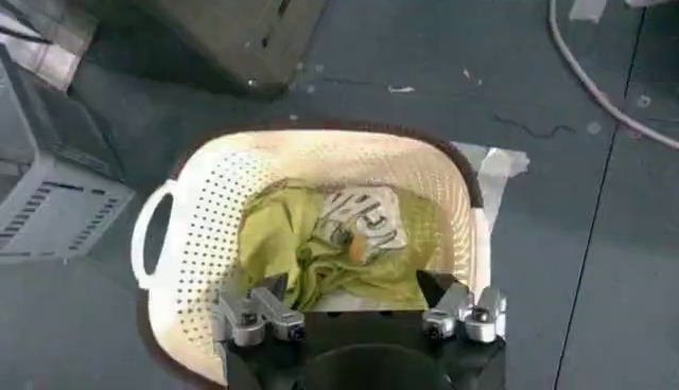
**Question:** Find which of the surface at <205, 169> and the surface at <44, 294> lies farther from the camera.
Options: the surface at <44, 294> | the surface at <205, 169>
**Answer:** the surface at <44, 294>

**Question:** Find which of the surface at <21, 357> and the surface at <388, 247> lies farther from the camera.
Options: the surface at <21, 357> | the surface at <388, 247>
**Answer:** the surface at <21, 357>

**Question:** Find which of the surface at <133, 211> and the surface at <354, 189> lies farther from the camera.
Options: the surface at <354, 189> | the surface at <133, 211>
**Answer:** the surface at <133, 211>

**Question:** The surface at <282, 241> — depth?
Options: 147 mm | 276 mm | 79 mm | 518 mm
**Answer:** 518 mm

